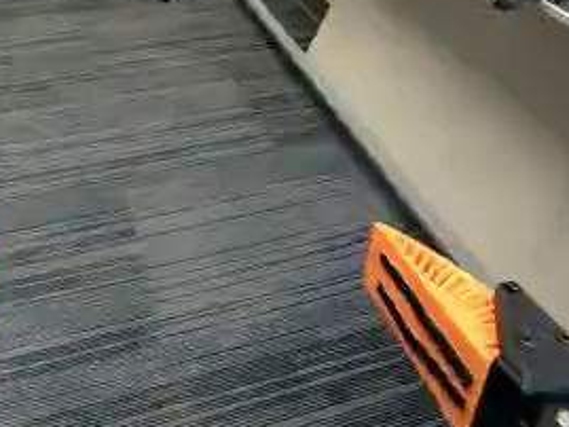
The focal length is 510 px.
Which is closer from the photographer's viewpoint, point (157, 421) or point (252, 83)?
point (157, 421)

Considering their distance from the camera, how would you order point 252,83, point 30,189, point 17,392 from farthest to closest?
point 252,83 → point 30,189 → point 17,392

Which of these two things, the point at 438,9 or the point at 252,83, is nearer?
the point at 438,9

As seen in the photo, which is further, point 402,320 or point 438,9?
point 438,9

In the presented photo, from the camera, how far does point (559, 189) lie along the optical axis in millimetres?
1065

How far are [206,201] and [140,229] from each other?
7.40 inches

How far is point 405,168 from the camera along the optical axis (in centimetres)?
140.9

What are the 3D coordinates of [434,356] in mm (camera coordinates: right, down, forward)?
(38, 37, 159)

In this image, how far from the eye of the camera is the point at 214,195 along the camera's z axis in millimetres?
1325

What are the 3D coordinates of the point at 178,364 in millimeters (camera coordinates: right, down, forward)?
(-215, 294, 1035)

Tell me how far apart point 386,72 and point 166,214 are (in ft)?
2.29

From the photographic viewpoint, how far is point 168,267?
3.814ft

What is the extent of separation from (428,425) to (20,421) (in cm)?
74.1

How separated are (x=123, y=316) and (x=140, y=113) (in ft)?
2.20

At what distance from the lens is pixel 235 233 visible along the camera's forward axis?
1.26 m

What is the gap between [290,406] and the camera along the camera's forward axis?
103.6 centimetres

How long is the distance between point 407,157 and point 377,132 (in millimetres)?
127

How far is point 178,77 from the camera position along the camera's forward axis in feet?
5.33

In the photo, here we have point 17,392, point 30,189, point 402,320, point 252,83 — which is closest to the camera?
point 402,320

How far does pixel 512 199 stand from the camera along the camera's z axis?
1155 millimetres

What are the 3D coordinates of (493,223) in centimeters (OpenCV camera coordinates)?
(42.4, 0.8, 121.3)

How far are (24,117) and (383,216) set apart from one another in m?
1.05

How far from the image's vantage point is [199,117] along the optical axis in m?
1.51
